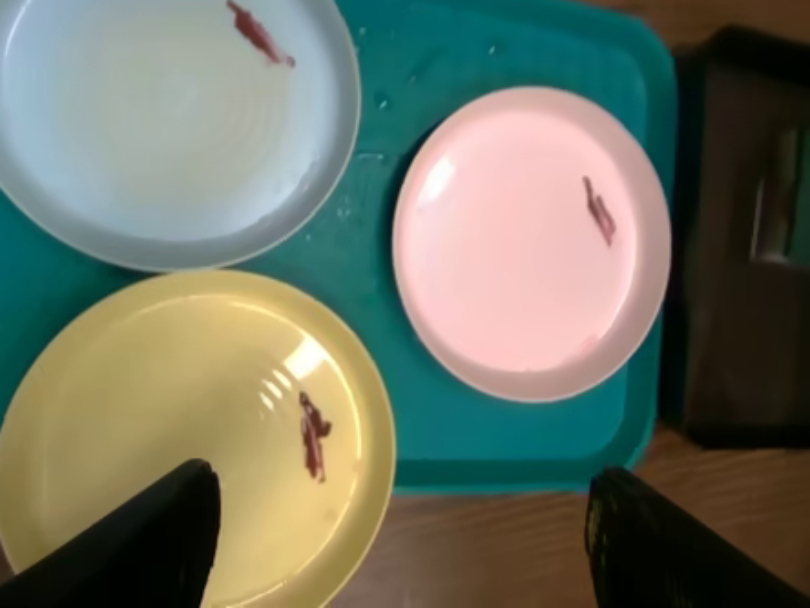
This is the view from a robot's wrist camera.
If this image were displayed normally, would the white plate seen at (165, 136) show up on the right or left half? Left.
From the middle of the image, which direction, right or left, should a sideways sweep go so that it meets the white plate seen at (165, 136) on its way to the border? Left.
